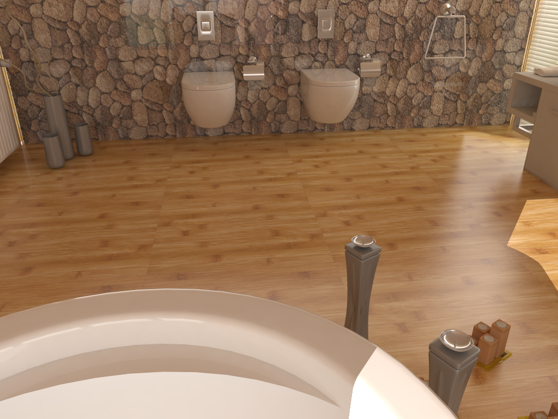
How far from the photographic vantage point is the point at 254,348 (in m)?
0.75

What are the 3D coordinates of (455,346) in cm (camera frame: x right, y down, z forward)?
(37, 29, 102)

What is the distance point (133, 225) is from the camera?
8.24 ft

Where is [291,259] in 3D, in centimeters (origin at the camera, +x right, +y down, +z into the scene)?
(6, 23, 221)

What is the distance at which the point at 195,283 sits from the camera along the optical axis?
6.69 feet

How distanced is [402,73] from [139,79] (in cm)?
202

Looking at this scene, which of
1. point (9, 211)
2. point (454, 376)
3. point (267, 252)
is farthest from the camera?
point (9, 211)

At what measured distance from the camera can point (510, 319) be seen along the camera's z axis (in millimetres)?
1824

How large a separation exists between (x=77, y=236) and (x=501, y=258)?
2036 mm

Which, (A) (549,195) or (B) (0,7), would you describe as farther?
(B) (0,7)

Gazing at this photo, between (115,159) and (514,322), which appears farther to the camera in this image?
(115,159)

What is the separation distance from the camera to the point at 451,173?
124 inches

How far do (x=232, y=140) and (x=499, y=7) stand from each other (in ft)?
7.47

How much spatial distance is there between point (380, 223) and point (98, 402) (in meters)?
1.92

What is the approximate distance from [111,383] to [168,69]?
3138mm

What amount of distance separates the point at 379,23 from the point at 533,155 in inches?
57.7

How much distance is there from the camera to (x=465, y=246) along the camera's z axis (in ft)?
7.57

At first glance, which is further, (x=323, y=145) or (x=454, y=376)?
(x=323, y=145)

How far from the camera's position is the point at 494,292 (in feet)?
6.50

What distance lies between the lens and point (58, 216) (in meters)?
2.61

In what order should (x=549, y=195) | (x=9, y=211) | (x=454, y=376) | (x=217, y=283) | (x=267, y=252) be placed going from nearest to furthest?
(x=454, y=376)
(x=217, y=283)
(x=267, y=252)
(x=9, y=211)
(x=549, y=195)

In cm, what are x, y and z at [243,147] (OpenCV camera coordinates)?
(-27, -46, 363)

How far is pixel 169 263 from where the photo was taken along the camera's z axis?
218 cm
